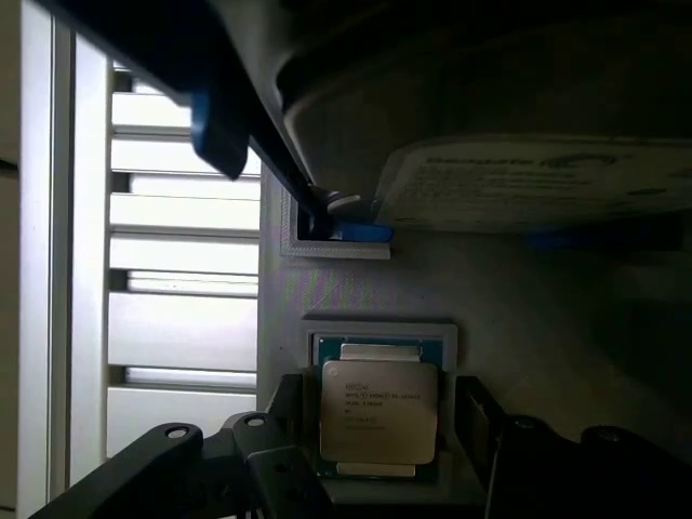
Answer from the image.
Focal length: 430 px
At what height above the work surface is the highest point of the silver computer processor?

1.6 cm

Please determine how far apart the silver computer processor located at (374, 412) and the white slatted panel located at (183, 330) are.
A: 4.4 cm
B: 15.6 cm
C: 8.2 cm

C

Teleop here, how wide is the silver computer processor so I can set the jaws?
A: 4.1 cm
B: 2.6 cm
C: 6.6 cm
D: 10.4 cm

A

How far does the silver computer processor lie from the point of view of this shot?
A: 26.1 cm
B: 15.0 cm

B

